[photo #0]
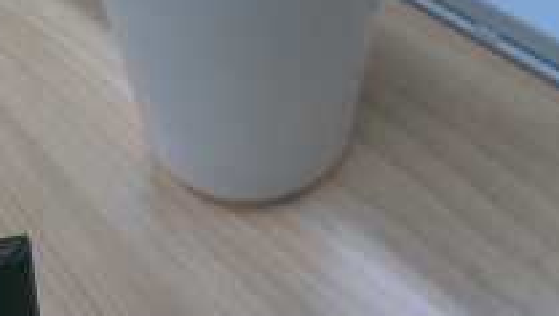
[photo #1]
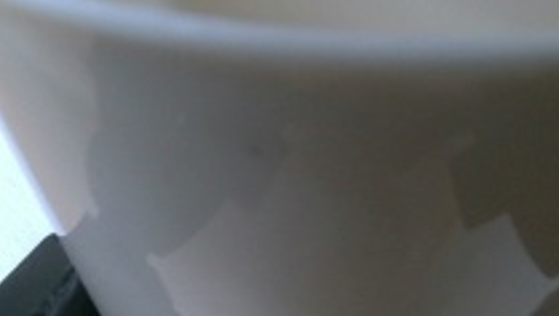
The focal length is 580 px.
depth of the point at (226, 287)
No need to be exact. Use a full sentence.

The point at (226, 287) appears at a camera distance of 4 cm.

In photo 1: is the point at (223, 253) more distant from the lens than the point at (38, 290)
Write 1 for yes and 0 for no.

0

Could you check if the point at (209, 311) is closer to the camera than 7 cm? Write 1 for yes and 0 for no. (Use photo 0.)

0

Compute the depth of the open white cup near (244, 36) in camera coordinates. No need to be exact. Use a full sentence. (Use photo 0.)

The photo places the open white cup near (244, 36) at a depth of 13 cm.

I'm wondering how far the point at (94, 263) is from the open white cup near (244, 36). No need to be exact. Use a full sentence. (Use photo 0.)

The distance of the open white cup near (244, 36) from the point at (94, 263) is about 8 cm.

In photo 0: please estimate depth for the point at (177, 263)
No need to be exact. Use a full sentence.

From the lens, the point at (177, 263) is about 16 cm away.

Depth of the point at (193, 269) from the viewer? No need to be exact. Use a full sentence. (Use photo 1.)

Relative to the camera, the point at (193, 269) sits at a depth of 4 cm.

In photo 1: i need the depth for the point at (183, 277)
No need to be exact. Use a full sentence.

Relative to the camera, the point at (183, 277) sits at a depth of 4 cm.

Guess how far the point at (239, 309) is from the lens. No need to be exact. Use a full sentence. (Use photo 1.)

The distance between the lens and the point at (239, 309) is 4 cm.

